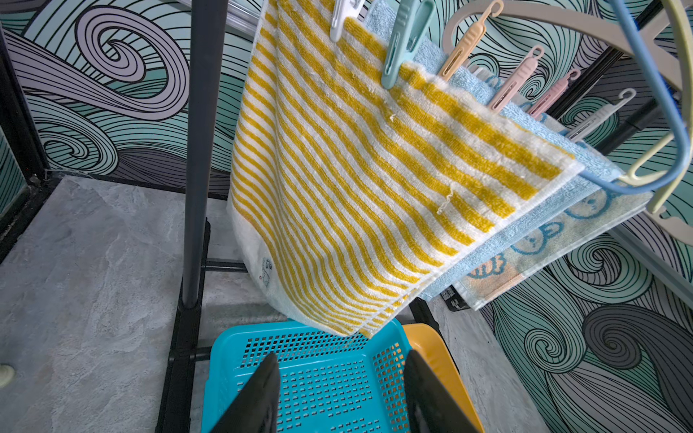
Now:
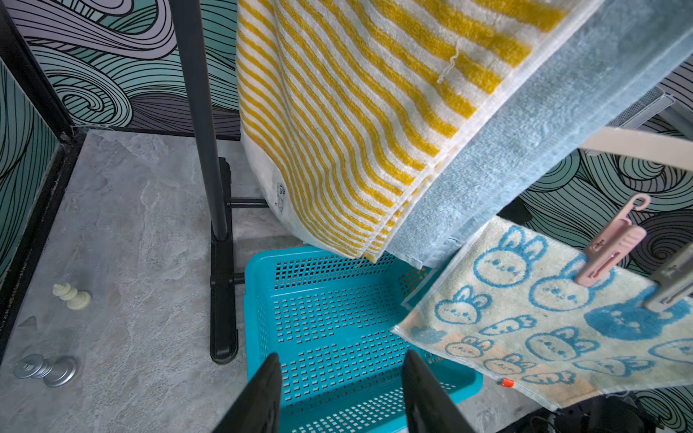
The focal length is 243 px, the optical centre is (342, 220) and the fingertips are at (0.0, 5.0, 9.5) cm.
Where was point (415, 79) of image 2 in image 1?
[412, 201]
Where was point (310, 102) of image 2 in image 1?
[303, 194]
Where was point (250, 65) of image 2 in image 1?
[247, 151]
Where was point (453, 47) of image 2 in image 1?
[447, 187]
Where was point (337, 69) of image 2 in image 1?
[336, 175]
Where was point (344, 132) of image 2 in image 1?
[339, 228]
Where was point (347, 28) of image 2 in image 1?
[348, 147]
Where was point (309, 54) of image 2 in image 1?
[307, 156]
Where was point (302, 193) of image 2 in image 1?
[293, 275]
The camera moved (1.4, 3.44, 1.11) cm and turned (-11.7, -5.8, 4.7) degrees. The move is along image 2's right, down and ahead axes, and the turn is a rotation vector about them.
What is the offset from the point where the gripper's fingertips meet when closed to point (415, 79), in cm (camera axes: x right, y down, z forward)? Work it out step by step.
Same point in image 1: (412, 201)
Lens distortion: small, but non-square pixels can throw off triangulation
Depth by eye ≈ 14.6 cm
Right of the camera ≈ 4.4 cm
Down from the camera ≈ -8.0 cm
Offset = (right, down, depth) − fingertips = (4.4, -8.0, 14.6) − (0.0, 5.0, 9.5) = (4.4, -13.0, 5.1) cm
Between the fingers? no
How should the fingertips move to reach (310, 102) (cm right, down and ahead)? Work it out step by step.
Same point in image 1: (303, 194)
Lens distortion: small, but non-square pixels can throw off triangulation
Depth by eye ≈ 21.5 cm
Right of the camera ≈ -2.8 cm
Down from the camera ≈ -9.8 cm
Offset = (right, down, depth) − fingertips = (-2.8, -9.8, 21.5) − (0.0, 5.0, 9.5) = (-2.8, -14.8, 12.0) cm
Between the fingers? no
